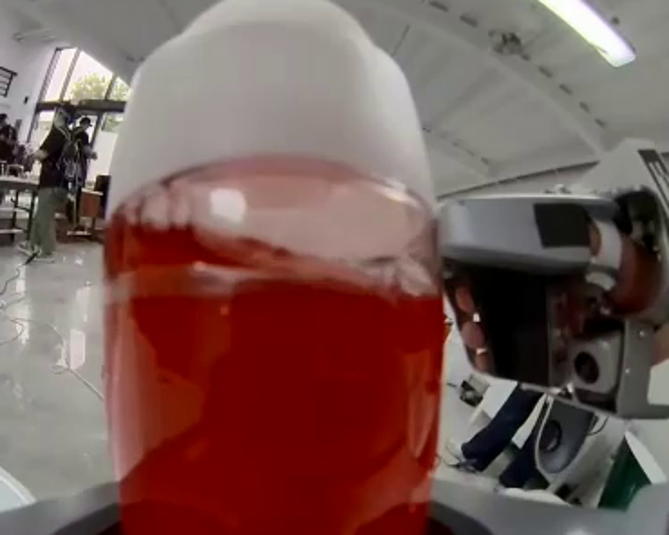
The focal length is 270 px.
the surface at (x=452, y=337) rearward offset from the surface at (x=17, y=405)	2.66 m.
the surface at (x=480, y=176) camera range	4.14 m.
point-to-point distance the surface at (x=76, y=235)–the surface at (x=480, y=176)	5.88 m.
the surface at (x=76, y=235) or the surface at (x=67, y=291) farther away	The surface at (x=76, y=235).
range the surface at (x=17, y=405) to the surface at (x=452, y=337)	3.64 m.
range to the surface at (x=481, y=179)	4.27 m.
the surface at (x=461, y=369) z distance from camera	2.99 m.
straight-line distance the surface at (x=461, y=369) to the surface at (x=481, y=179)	2.90 m.
